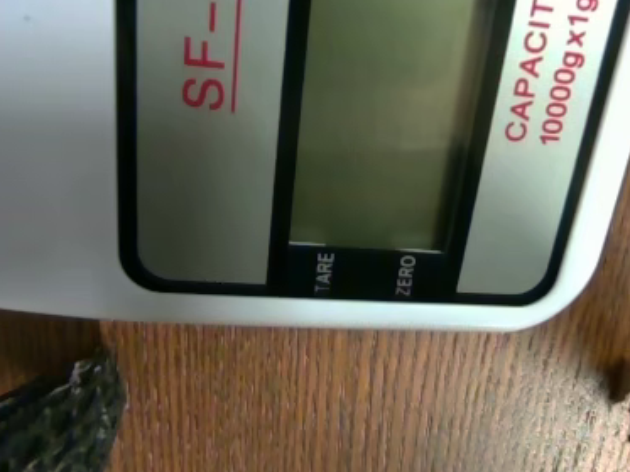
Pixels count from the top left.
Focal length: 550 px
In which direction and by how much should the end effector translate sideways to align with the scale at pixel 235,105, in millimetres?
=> It's 16 millimetres to the left.
